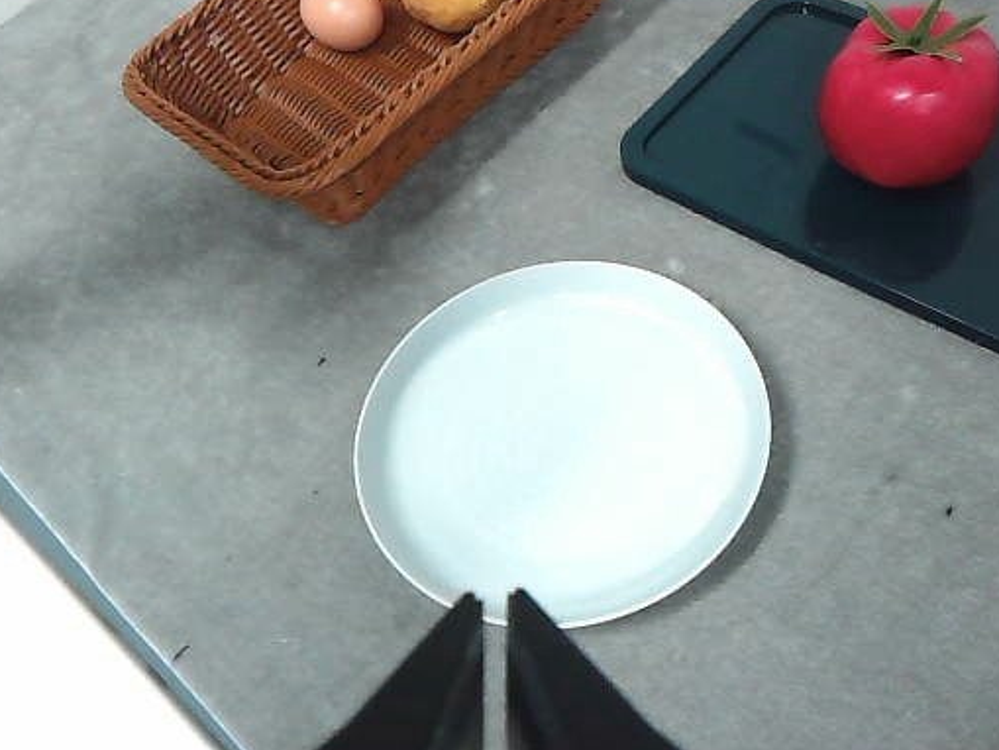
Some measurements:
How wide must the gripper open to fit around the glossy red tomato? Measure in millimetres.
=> 77
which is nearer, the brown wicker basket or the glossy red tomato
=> glossy red tomato
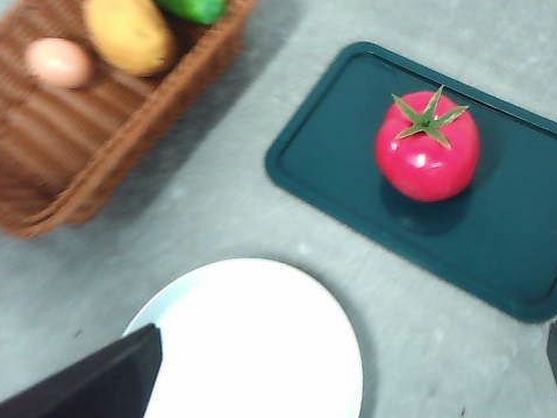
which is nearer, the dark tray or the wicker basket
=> dark tray
